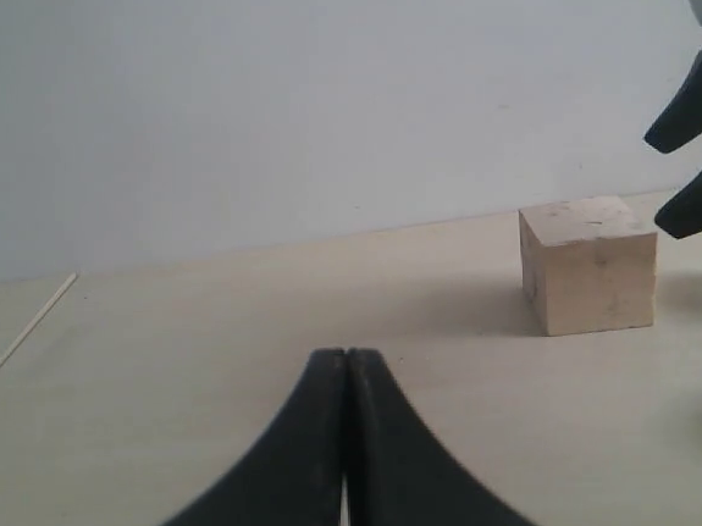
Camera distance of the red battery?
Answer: This image doesn't seem to have a red battery in it.
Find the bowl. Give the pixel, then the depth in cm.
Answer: I don't see a bowl.
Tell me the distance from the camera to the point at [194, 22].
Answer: Somewhere near 59.1 cm.
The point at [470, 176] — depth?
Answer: Its depth is about 66.8 cm.
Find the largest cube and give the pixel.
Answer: [590, 266]
